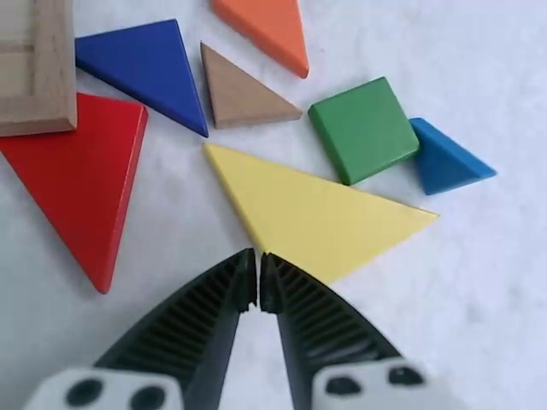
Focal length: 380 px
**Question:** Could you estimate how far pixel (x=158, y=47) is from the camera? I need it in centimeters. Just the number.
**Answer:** 14.7

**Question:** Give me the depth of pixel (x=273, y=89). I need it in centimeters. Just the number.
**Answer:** 15.7

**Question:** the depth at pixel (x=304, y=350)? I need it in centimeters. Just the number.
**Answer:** 8.6

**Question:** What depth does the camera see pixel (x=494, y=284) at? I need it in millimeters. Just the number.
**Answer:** 169

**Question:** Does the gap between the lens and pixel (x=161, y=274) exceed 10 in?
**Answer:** no

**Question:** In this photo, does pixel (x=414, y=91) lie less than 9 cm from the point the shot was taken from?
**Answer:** no

